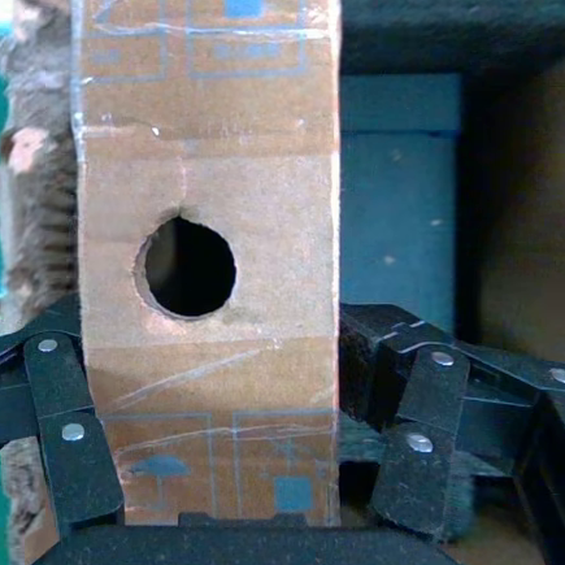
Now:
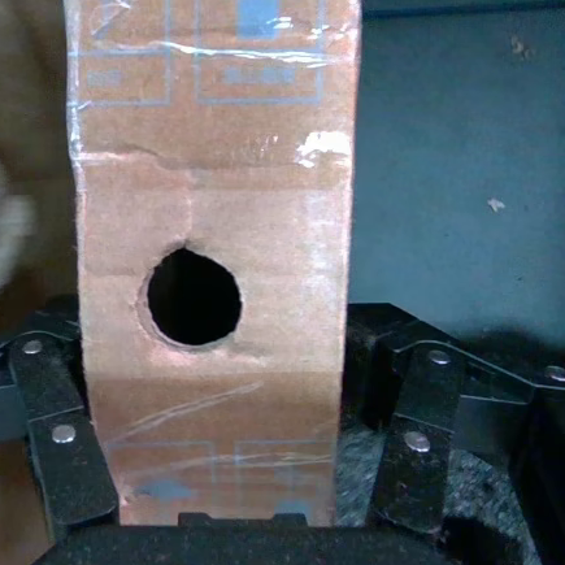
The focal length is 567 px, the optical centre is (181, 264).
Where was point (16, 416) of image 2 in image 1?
on the gripper
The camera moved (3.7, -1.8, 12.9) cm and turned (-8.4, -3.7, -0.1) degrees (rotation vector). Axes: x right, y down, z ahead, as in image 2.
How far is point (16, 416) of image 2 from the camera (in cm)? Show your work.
Same point in image 1: it moves with the camera, so can't triangulate
Estimated depth ≈ 11.8 cm
